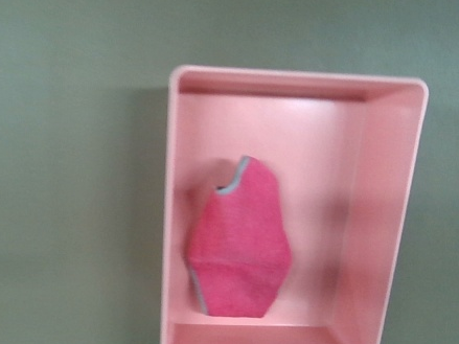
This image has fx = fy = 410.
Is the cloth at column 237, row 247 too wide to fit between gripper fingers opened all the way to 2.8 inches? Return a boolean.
true

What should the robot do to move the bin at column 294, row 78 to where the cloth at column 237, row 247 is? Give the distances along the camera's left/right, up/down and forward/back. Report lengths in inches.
1.8 inches left; 6.6 inches down; 2.9 inches forward

